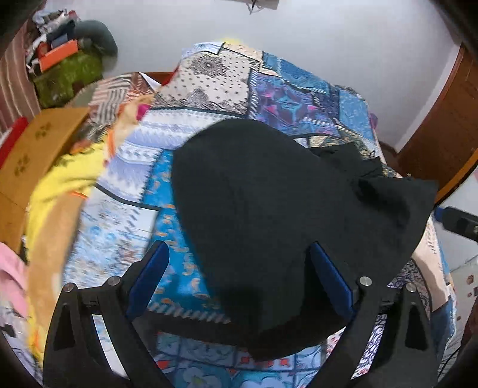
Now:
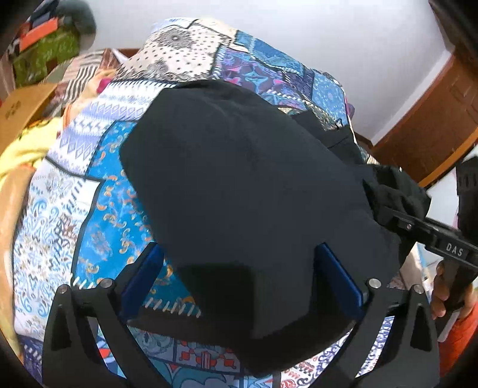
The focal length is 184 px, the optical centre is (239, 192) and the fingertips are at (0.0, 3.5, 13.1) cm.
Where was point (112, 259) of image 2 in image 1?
[177, 281]
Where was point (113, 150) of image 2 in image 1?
[167, 179]
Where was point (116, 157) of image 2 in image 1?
[171, 186]
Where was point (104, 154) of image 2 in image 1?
[158, 183]
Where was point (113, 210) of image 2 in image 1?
[173, 237]
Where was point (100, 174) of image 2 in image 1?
[156, 202]
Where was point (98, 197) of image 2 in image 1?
[157, 225]
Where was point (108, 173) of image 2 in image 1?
[165, 202]
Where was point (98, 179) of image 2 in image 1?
[155, 208]
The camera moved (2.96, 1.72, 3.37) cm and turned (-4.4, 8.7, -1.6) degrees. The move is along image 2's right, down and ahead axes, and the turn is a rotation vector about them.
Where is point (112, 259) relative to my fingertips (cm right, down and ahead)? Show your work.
Match in image 1: (177, 281)
Lens distortion: too large to triangulate
Estimated depth: about 15.1 cm
Right of the camera: about -13.5 cm
Down from the camera: about 7.1 cm
From the fingertips = (right, down, depth) - fingertips = (-13.5, 7.1, 15.1) - (0.0, 3.5, 13.1) = (-13.5, 3.6, 2.0) cm
Would the fingertips close on that exact spot? no
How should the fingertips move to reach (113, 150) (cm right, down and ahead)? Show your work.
Match in image 1: (167, 179)
Lens distortion: too large to triangulate
Estimated depth: about 21.4 cm
Right of the camera: about -18.0 cm
Down from the camera: about -6.0 cm
From the fingertips = (right, down, depth) - fingertips = (-18.0, -6.0, 21.4) - (0.0, 3.5, 13.1) = (-18.0, -9.5, 8.3) cm
Would the fingertips close on that exact spot? no
